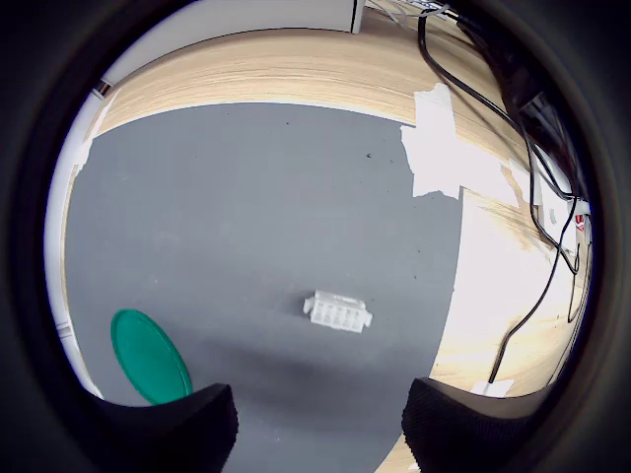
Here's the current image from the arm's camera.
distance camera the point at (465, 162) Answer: 14.1cm.
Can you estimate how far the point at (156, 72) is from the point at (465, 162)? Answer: 28.5cm.
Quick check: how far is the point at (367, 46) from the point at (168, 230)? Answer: 19.0cm.
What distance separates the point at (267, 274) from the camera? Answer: 14.0cm.
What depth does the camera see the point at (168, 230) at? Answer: 14.3cm.
